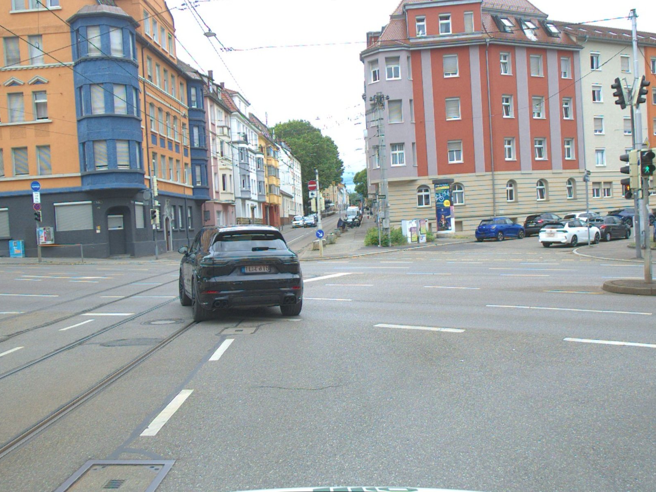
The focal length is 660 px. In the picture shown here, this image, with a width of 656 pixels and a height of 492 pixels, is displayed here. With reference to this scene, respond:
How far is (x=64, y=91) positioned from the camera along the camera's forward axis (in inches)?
1644

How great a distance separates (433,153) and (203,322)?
1730 inches

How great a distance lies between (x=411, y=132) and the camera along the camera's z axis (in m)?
53.3

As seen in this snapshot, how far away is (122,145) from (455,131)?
26.2 m

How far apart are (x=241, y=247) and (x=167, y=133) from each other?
42.8 meters

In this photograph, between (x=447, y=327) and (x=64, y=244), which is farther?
(x=64, y=244)

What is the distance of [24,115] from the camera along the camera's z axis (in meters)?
42.2

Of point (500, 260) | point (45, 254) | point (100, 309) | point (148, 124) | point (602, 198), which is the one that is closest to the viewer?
point (100, 309)

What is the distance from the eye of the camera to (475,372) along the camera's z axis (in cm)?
760

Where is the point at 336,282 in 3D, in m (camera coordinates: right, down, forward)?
(0.25, 0.99, 18.96)

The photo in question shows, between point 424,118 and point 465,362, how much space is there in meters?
47.1

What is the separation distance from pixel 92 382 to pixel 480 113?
49.6 m

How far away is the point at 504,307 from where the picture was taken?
13.0 meters

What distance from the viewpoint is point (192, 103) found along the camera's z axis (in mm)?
58966

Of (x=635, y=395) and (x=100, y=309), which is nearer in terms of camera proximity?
(x=635, y=395)

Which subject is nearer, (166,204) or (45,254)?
(45,254)

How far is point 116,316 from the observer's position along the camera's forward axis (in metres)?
13.3

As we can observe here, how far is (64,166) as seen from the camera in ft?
138

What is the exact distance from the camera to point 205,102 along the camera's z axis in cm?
6588

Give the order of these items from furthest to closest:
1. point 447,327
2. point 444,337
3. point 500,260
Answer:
point 500,260
point 447,327
point 444,337

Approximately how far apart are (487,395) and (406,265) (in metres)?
18.2

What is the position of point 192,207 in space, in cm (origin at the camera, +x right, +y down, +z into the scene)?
(-1188, -320, 5809)

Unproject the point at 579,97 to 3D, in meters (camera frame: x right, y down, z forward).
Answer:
(21.83, -12.30, 57.35)
